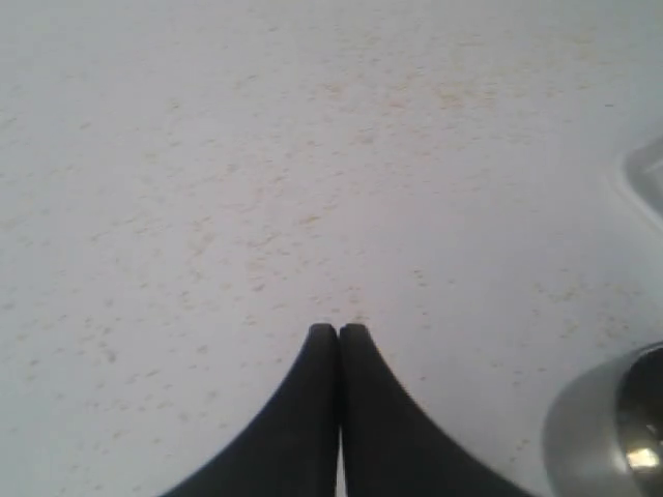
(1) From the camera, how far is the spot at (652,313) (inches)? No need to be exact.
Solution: 10 inches
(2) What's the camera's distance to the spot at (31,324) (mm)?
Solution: 261 millimetres
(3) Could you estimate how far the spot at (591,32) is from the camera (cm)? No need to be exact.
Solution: 39 centimetres
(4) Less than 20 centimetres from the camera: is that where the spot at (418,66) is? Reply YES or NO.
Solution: NO
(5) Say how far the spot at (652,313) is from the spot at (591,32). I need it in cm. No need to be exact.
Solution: 23 centimetres
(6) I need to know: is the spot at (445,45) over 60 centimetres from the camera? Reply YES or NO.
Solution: NO
